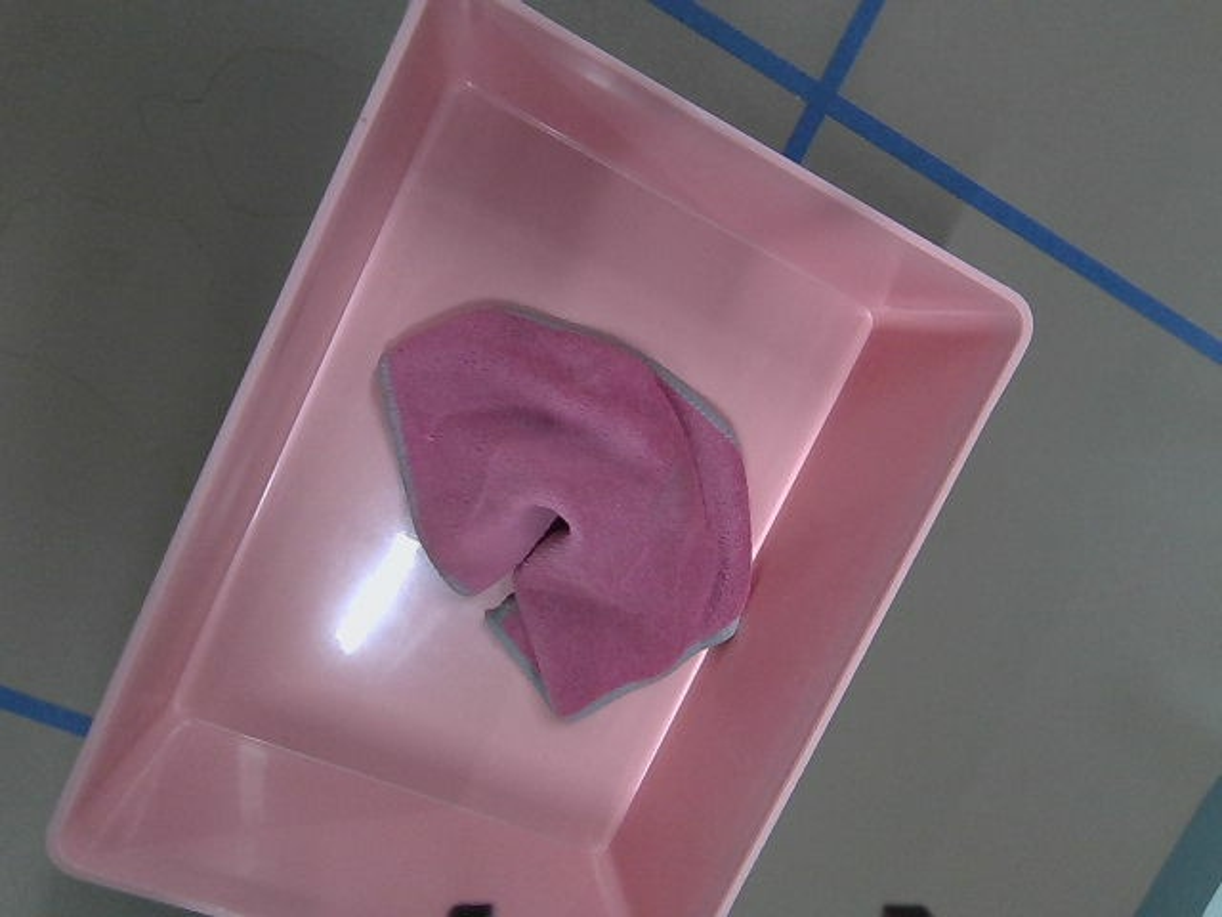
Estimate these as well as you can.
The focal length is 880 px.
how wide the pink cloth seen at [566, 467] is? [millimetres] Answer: Approximately 144mm
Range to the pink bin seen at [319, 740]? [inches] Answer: Approximately 16in
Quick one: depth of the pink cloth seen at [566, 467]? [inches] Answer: Approximately 14in
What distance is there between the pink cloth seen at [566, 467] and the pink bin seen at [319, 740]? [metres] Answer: Approximately 0.18m
